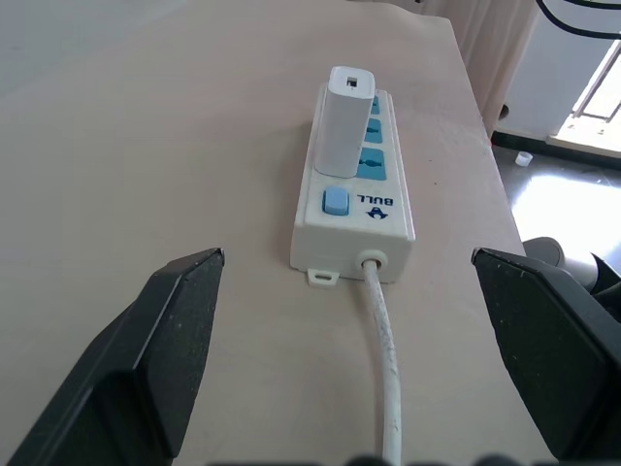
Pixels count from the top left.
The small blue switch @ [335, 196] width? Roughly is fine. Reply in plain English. The physical width of the small blue switch @ [335, 196] comes out to 1 centimeter.
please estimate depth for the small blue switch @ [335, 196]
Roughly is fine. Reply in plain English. The estimated depth of the small blue switch @ [335, 196] from the camera is 18 centimeters.
